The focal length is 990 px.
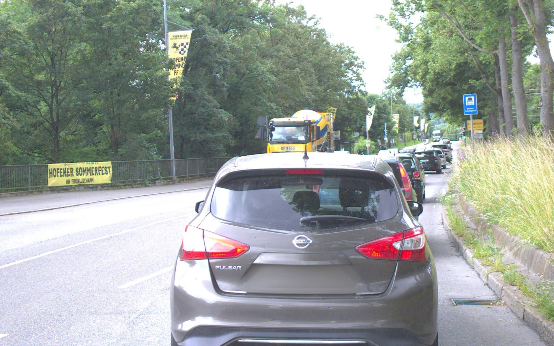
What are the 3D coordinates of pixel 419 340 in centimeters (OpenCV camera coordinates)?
(87, 103, 598)

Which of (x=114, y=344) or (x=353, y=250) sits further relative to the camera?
(x=114, y=344)

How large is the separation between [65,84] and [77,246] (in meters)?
30.7

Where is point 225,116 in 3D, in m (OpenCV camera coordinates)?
(-2.74, -2.92, 54.42)

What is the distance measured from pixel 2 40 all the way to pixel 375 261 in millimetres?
38167

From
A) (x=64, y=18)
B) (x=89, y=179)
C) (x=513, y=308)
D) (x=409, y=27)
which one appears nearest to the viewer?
(x=513, y=308)

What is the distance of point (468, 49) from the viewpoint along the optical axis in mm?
46275

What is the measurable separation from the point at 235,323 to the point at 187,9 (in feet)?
181

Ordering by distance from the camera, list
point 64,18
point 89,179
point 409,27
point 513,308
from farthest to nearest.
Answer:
1. point 64,18
2. point 89,179
3. point 409,27
4. point 513,308

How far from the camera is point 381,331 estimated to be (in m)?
5.90

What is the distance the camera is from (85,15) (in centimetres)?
4346

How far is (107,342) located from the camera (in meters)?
7.97

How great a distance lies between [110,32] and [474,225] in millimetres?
32082

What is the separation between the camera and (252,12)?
68168 mm

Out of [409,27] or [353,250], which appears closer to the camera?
[353,250]

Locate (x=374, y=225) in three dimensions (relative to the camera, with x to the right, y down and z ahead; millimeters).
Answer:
(621, 353, 6212)

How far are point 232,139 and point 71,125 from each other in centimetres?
1887

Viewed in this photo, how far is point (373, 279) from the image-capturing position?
5972 millimetres

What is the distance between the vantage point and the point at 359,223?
6297mm

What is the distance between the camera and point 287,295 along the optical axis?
19.8 feet

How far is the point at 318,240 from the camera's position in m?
6.09

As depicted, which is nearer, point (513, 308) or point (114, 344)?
point (114, 344)

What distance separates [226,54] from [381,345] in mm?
51357
